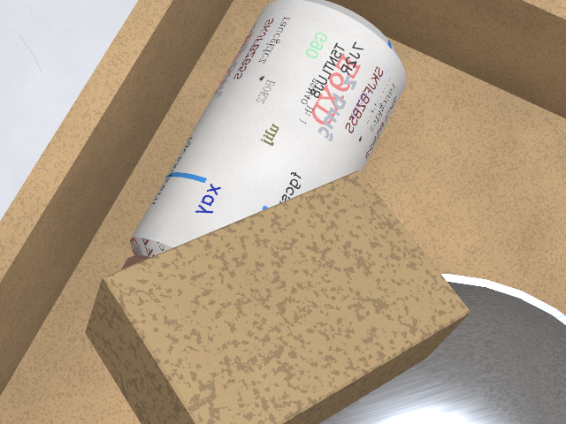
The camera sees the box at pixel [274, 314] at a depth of 11 inches.
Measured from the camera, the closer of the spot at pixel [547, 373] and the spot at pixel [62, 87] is the spot at pixel [547, 373].
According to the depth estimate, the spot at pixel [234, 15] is 17 inches from the camera.
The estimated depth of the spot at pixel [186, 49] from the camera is 16 inches.
